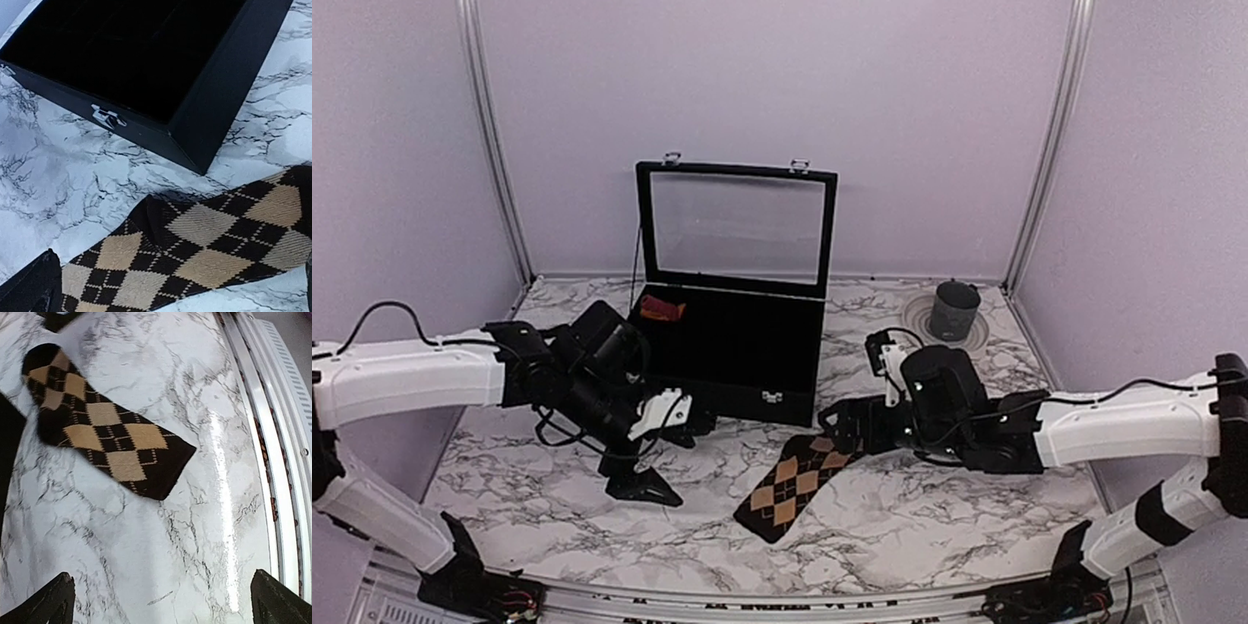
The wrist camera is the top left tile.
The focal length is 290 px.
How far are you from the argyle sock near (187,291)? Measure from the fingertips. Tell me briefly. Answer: The argyle sock near (187,291) lies roughly 0.122 meters from the fingertips.
